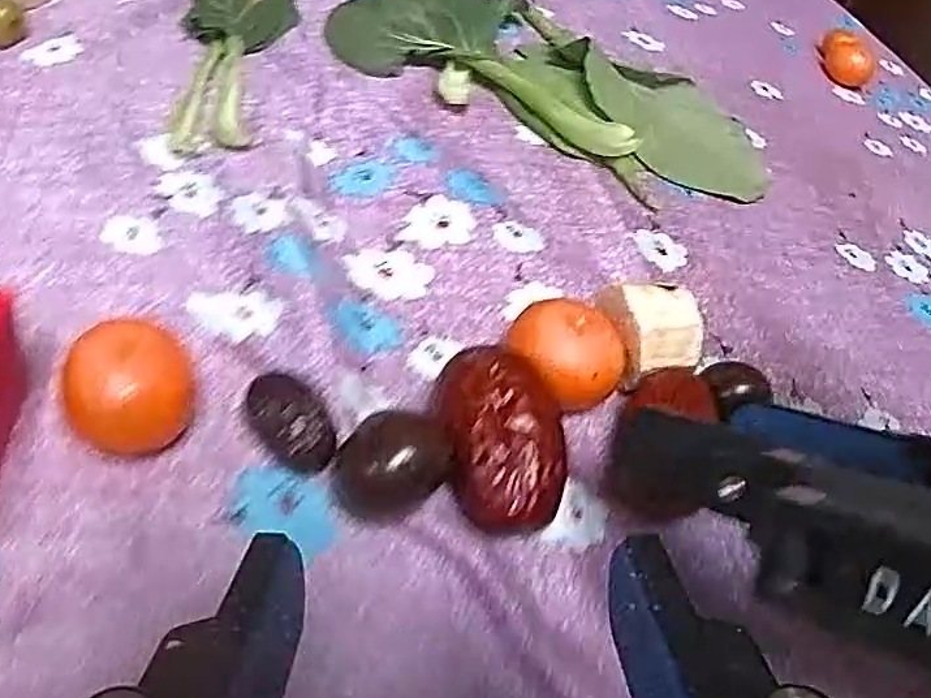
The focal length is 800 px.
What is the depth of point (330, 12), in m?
0.376
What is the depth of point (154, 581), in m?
0.167
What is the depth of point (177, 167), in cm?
26.8
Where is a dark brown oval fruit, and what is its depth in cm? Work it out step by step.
Location: (281, 409)
Edges: (264, 373), (318, 471)
Apparent span = sqrt((318 - 264)**2 + (471 - 373)**2) = 112 px
True span ~ 2.8 cm
Distance from the camera = focal length * true span / apparent span = 800 * 2.8 / 112 = 20.0 cm
